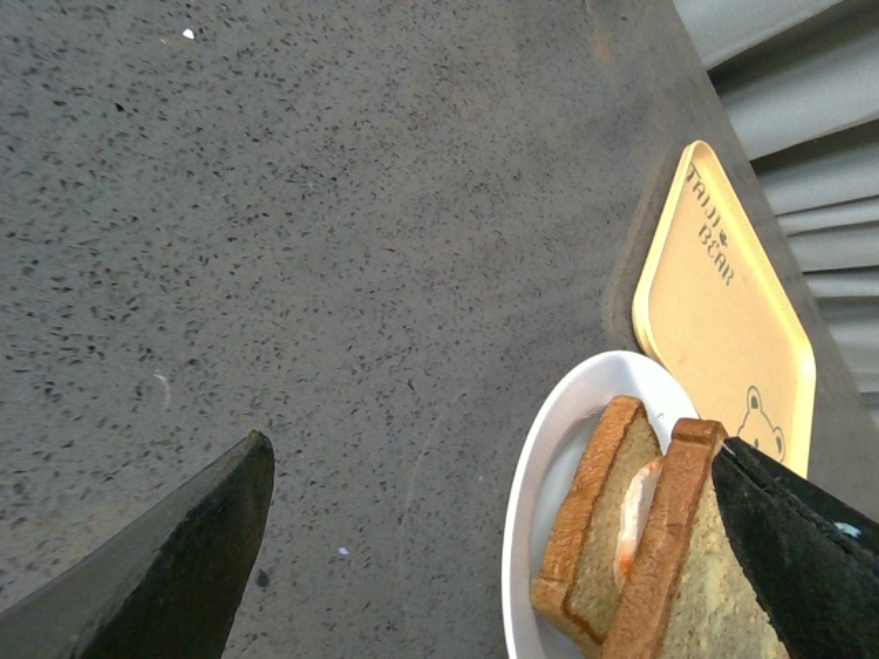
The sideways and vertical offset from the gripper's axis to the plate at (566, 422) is 5.0 cm right and 9.2 cm down.
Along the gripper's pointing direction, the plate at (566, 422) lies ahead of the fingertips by 12.2 cm.
